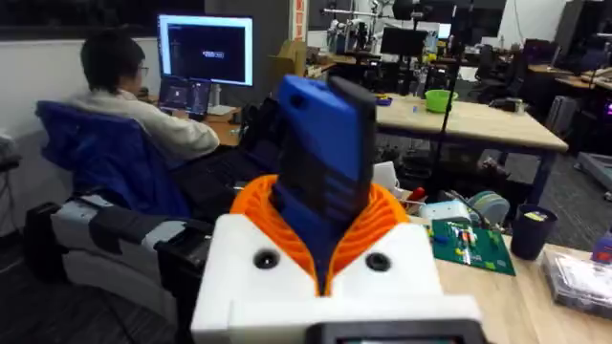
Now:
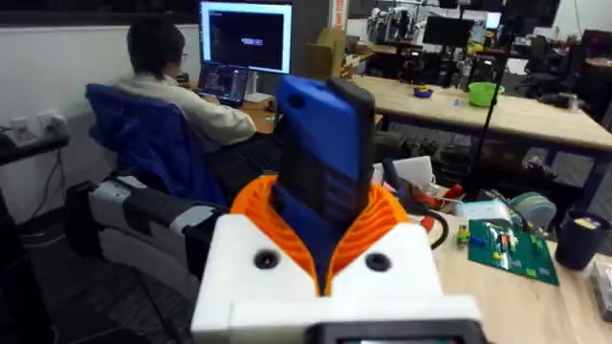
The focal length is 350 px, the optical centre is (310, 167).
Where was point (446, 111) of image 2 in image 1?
[405, 117]
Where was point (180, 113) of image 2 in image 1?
[140, 128]
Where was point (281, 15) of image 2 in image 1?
[243, 28]
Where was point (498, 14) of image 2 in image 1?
[448, 25]
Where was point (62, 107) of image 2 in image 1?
[10, 127]
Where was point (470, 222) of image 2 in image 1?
[433, 221]
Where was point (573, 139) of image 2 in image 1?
[521, 140]
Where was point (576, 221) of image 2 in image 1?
[526, 215]
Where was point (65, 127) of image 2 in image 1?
[13, 148]
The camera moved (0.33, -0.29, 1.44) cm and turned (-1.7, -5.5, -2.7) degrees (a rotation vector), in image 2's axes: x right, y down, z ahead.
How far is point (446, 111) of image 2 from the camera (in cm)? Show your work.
Match in image 1: (405, 117)
Lens distortion: small
Corrected for the turn = (405, 117) rotated by (1.7, 5.5, 2.7) degrees = (445, 110)
Shift in x = 445 - 446 = -1 px, too small to triangulate
Depth ≈ 213.1 cm
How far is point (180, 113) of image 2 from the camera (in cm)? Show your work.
Match in image 1: (140, 128)
Lens distortion: small
Corrected for the turn = (140, 128) rotated by (1.7, 5.5, 2.7) degrees = (181, 112)
Shift in x = 181 - 180 = 1 px, too small to triangulate
Depth ≈ 129.5 cm
